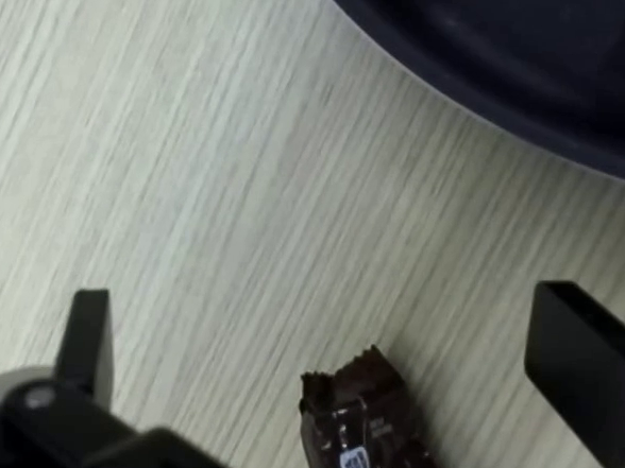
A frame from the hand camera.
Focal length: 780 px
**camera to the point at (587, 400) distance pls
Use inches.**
5.9 in.

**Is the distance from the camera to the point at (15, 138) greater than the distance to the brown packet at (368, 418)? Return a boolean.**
True

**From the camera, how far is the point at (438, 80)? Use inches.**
7.1 in.

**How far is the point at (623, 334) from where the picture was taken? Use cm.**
14.3 cm.

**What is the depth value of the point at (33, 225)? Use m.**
0.256 m.

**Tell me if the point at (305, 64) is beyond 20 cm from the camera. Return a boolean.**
True

